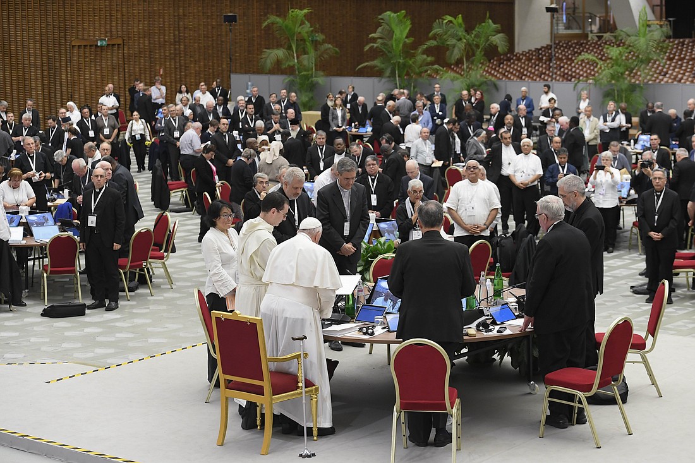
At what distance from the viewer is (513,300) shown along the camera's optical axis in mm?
13067

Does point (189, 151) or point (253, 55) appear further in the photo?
point (253, 55)

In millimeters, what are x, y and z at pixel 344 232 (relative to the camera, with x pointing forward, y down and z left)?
(16635, 12, 27)

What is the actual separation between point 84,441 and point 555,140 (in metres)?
14.5

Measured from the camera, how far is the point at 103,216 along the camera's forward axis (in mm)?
18792

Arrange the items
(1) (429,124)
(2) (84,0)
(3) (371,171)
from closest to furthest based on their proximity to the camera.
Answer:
(3) (371,171), (1) (429,124), (2) (84,0)

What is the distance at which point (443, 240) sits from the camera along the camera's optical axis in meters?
11.0

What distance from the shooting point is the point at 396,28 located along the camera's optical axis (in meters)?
51.2

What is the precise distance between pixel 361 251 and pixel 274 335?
650 centimetres

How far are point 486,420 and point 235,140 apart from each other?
18632 millimetres

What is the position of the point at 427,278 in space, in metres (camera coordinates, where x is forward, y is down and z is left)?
(10.91, 0.30, -0.50)

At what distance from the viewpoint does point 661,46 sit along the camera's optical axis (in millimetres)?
44558

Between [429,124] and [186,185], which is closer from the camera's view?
[186,185]

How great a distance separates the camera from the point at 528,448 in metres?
11.0

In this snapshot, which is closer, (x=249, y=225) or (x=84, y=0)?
(x=249, y=225)

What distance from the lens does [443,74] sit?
165ft

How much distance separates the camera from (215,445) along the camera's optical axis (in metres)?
11.3

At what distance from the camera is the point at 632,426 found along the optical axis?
1170 cm

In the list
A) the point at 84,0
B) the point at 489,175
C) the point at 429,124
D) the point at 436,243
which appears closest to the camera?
the point at 436,243

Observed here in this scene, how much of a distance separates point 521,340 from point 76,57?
120ft

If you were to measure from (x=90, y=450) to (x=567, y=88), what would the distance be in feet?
119

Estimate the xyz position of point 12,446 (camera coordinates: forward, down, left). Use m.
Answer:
(11.85, 1.46, 2.26)

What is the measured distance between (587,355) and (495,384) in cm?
164
